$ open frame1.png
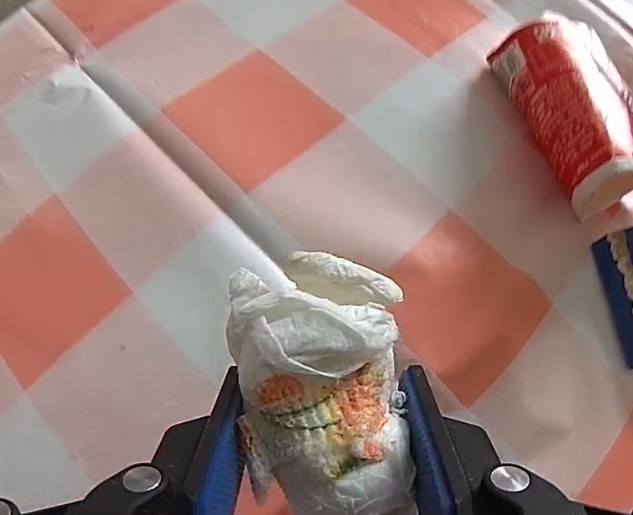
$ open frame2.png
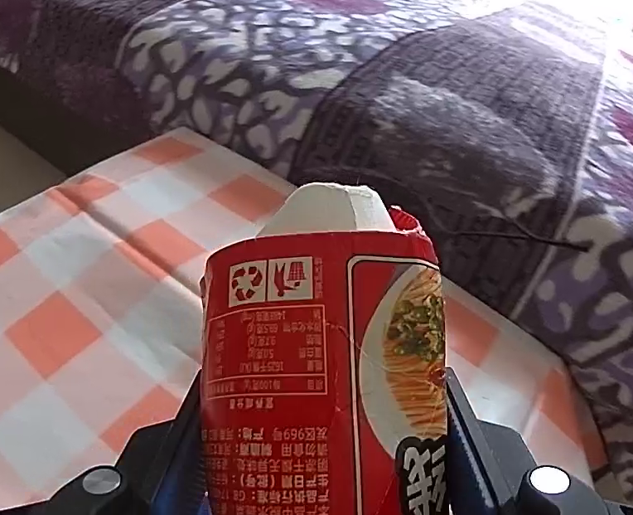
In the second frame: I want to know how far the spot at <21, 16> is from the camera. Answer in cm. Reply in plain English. The distance between the lens and the spot at <21, 16> is 66.8cm.
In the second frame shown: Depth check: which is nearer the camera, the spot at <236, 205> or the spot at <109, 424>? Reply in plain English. From the camera's viewpoint, the closer of the spot at <236, 205> and the spot at <109, 424> is the spot at <109, 424>.
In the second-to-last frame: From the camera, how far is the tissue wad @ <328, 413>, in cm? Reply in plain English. Measured from the camera, the tissue wad @ <328, 413> is 9.3cm away.
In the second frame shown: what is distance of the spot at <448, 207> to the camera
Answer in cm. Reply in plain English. The depth of the spot at <448, 207> is 45.2cm.
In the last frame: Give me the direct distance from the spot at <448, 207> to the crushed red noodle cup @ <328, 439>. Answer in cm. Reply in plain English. The distance of the spot at <448, 207> from the crushed red noodle cup @ <328, 439> is about 39.5cm.
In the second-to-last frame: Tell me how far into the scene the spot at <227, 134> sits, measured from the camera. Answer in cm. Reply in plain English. The camera depth at the spot at <227, 134> is 20.0cm.
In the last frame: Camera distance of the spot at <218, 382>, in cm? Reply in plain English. Seen from the camera, the spot at <218, 382> lies at a depth of 9.0cm.
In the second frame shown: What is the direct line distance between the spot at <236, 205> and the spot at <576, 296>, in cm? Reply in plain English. A straight line from the spot at <236, 205> to the spot at <576, 296> would be 32.0cm long.
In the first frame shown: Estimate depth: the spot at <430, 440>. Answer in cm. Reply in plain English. From the lens, the spot at <430, 440> is about 8.8cm away.
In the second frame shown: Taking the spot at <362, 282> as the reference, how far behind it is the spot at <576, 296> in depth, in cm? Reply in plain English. Measured from the camera, the spot at <576, 296> sits behind the spot at <362, 282> by 32.5cm.
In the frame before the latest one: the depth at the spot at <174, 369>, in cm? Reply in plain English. From the lens, the spot at <174, 369> is about 16.5cm away.
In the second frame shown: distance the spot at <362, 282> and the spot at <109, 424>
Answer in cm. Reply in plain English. The Euclidean distance from the spot at <362, 282> to the spot at <109, 424> measures 26.3cm.
